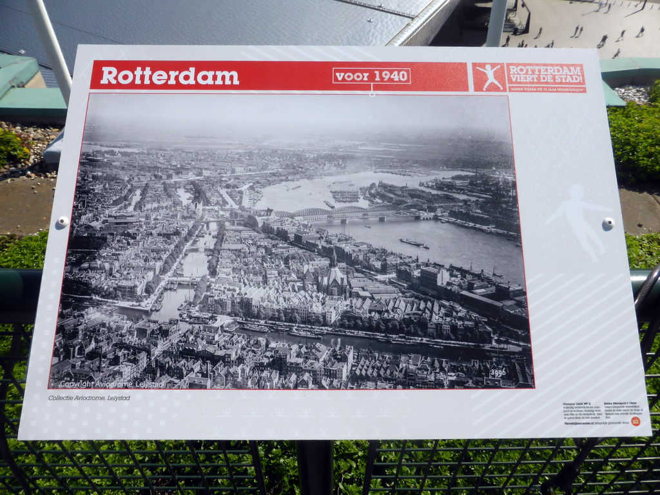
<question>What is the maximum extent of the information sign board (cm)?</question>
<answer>58.0</answer>
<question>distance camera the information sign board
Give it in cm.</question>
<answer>60.8</answer>
